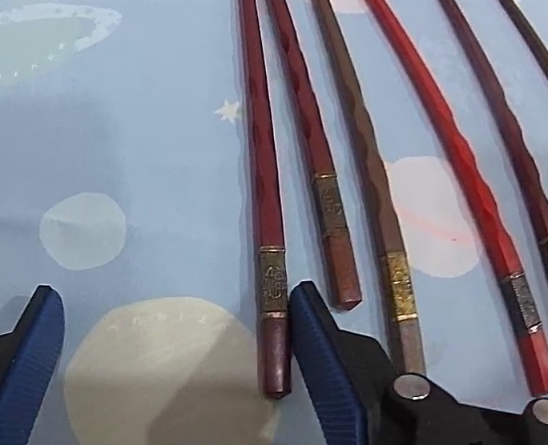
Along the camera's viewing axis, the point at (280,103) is 15.9 cm out.
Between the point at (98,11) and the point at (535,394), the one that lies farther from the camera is the point at (98,11).
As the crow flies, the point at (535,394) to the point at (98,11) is 20.1 cm.
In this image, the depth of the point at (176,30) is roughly 16.5 cm.
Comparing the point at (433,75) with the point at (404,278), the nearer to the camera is the point at (404,278).
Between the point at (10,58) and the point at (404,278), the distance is 14.9 cm.
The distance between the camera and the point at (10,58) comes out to 14.8 cm.
